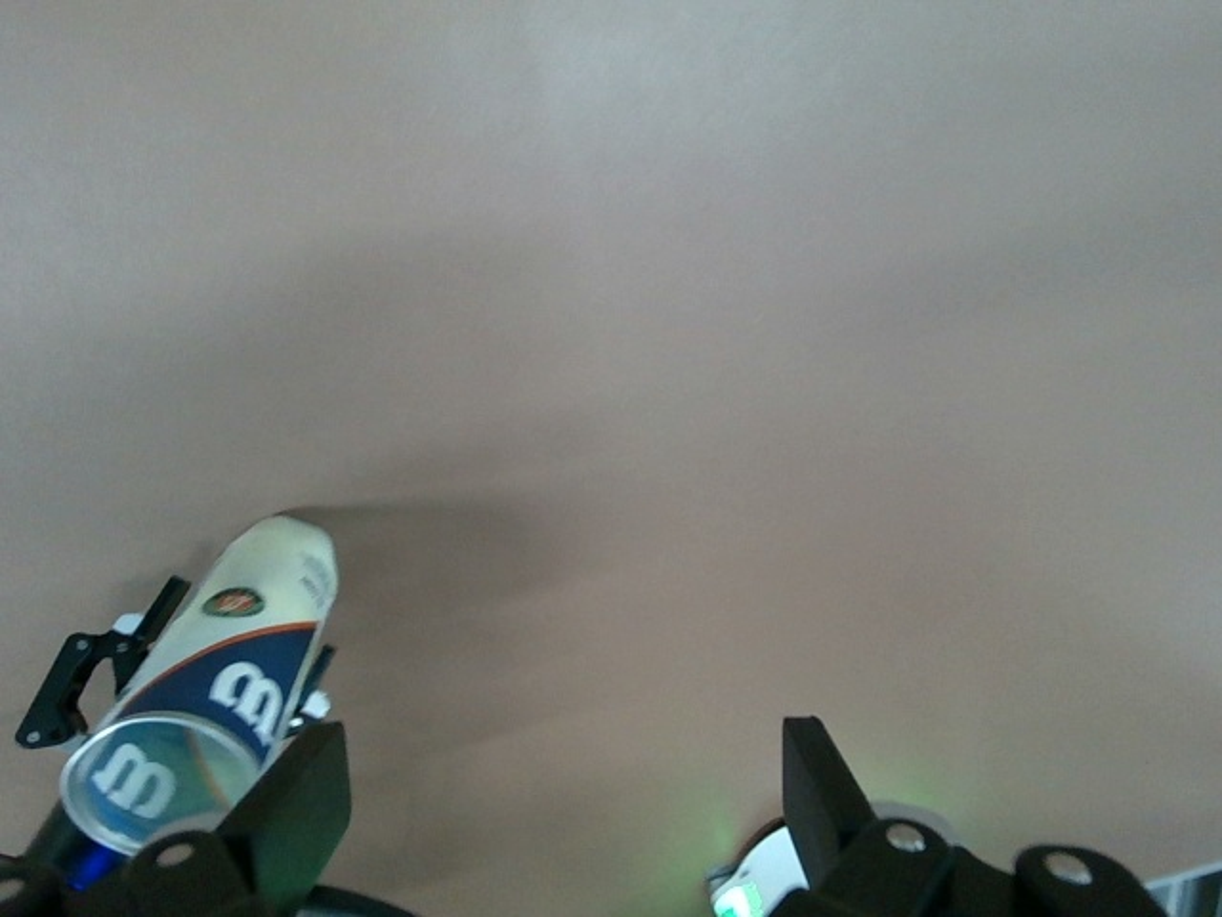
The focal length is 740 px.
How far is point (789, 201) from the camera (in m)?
0.456
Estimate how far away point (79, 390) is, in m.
0.439
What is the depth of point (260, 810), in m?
0.114
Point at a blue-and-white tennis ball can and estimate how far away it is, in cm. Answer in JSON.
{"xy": [193, 730], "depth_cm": 34.9}
